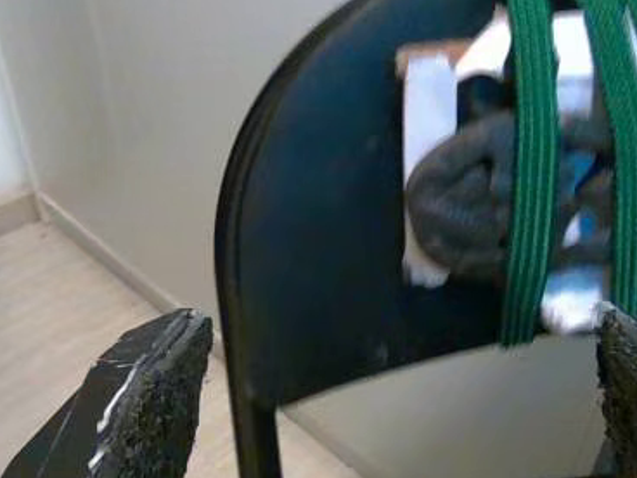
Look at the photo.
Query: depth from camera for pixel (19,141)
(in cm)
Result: 122.2 cm
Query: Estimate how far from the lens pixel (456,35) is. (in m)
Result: 0.274 m
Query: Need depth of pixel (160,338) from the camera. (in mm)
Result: 98 mm
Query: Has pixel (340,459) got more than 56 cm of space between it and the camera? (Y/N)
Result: Y
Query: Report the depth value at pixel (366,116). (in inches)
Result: 10.9 in
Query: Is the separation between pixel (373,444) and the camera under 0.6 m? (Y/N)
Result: N
